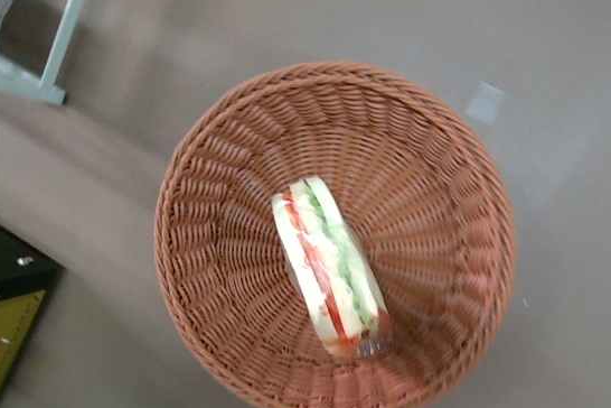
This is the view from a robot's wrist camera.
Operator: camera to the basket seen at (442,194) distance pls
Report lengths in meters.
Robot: approximately 0.371 m
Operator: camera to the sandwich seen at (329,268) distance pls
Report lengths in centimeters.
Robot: approximately 30.2 cm
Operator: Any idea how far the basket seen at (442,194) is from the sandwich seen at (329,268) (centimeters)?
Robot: approximately 13.2 cm
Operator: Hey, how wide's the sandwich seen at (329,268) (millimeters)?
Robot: approximately 49 mm
